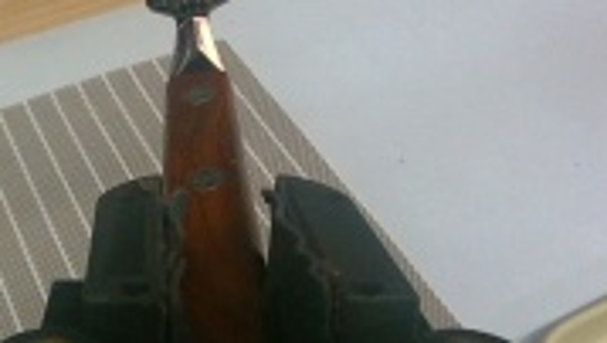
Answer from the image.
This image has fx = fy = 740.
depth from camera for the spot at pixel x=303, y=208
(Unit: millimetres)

That's 94 millimetres.

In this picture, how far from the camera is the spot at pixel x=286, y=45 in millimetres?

The camera is 360 millimetres from the spot at pixel x=286, y=45.

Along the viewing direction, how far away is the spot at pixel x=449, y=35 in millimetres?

376 millimetres from the camera.

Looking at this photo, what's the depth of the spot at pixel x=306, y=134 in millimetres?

About 323 millimetres from the camera.

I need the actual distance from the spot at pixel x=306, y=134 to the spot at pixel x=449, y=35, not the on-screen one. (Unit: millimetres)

Estimated: 98 millimetres.

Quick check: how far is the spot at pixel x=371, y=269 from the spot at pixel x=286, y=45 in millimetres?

Roughly 287 millimetres.

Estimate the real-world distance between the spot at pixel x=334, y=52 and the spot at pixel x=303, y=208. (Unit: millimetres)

It's about 273 millimetres.

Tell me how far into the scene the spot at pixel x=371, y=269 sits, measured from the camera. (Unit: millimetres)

Somewhere near 82 millimetres.

